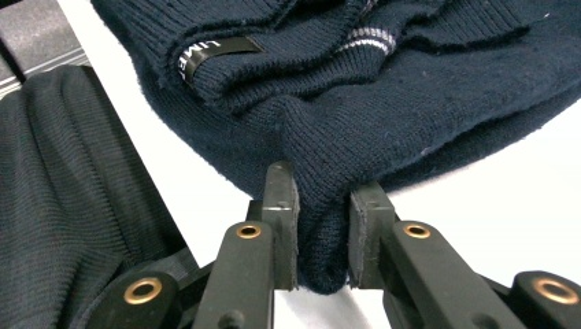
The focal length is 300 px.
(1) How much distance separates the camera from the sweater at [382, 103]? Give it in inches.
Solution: It's 3.8 in away.
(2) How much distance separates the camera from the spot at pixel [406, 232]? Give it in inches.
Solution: It's 2.7 in away.
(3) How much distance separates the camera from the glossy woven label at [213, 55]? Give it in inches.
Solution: It's 3.6 in away.
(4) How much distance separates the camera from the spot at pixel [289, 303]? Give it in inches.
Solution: It's 4.5 in away.
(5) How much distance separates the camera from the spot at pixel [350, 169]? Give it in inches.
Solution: It's 3.1 in away.
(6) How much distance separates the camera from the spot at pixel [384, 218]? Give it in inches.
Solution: It's 2.9 in away.
